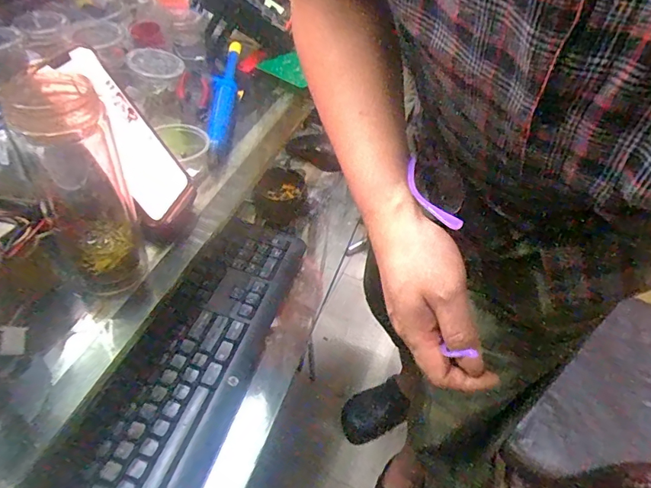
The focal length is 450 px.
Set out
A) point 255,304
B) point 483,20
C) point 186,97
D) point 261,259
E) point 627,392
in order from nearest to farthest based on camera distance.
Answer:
1. point 483,20
2. point 255,304
3. point 261,259
4. point 186,97
5. point 627,392

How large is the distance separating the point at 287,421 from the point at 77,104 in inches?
43.07

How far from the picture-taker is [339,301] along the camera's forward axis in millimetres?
1426

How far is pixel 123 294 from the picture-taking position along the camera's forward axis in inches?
16.08

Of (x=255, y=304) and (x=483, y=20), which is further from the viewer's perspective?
(x=255, y=304)

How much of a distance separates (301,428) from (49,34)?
1035 mm

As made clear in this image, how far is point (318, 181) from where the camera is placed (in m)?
0.782

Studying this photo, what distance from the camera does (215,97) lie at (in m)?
0.653

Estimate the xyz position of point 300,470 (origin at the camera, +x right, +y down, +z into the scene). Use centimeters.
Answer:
(-6.3, 57.3, 114.7)

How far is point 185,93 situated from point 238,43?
170 mm

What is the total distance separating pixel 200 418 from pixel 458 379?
253 millimetres

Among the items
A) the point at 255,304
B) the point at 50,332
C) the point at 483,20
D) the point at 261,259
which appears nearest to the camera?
the point at 483,20

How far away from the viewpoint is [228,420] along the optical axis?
460 millimetres

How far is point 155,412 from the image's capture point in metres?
0.440

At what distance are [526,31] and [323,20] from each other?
0.193 meters

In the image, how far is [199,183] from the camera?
53.9 cm

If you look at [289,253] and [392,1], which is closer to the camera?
[392,1]

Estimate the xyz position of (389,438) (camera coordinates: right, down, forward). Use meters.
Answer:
(0.163, 0.499, 1.158)

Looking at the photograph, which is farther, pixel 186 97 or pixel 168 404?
pixel 186 97

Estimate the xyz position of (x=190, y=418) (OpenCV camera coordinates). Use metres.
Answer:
(-0.132, 0.170, 0.441)

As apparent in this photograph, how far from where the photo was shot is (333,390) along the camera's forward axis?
1285mm

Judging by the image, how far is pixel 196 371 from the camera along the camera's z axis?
0.473m
